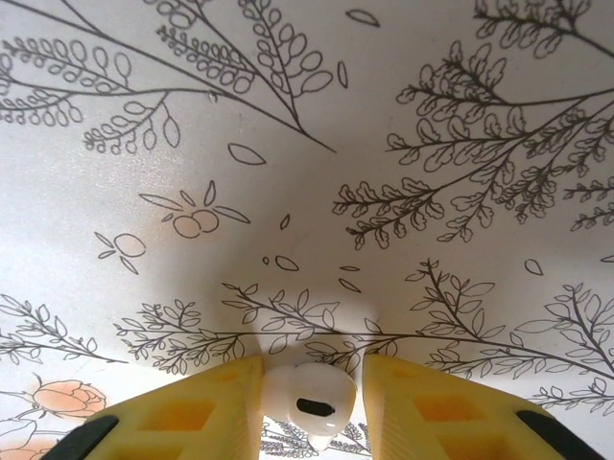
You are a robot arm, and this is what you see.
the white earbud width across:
22 millimetres.
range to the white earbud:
84 millimetres.
